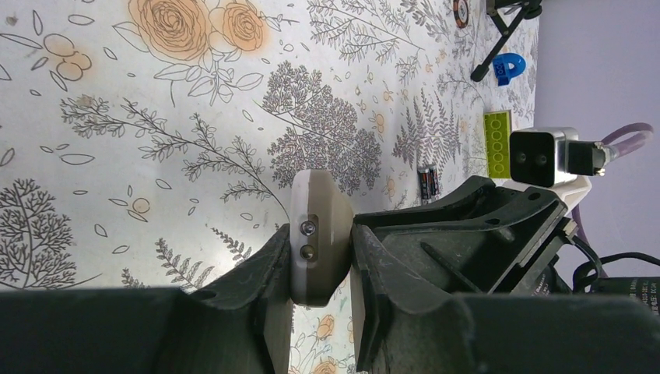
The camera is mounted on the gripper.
(1) Guess the length of the remote control. Report lengths in cm. Roughly is fine. Tell me briefly.
Solution: About 5 centimetres.
(2) Tell which is farther away: the remote control or the yellow-green bar. Tell me briefly.
Solution: Farther: the yellow-green bar
